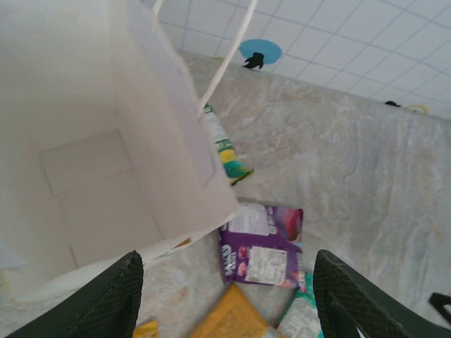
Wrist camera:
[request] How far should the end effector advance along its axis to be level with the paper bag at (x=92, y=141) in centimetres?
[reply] 31.7
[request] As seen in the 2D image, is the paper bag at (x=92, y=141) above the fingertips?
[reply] yes
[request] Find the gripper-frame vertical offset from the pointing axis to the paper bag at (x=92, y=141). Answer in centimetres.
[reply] 7.9 down
